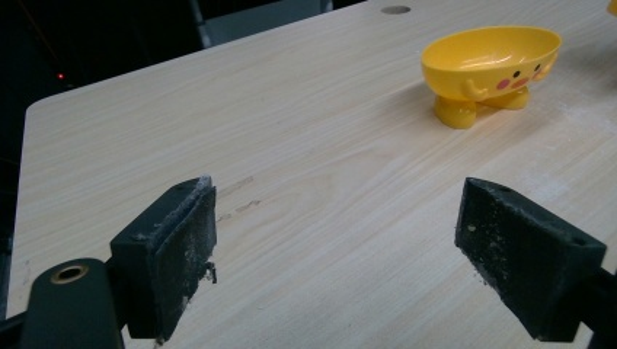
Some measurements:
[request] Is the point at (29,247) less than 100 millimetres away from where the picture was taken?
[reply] No.
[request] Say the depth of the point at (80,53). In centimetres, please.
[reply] 116.1 centimetres.
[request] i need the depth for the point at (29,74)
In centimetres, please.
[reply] 114.9 centimetres.
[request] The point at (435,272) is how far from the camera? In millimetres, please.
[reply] 187 millimetres.
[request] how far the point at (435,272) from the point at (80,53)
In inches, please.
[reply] 56.5 inches.
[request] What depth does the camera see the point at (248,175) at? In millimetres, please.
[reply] 264 millimetres.
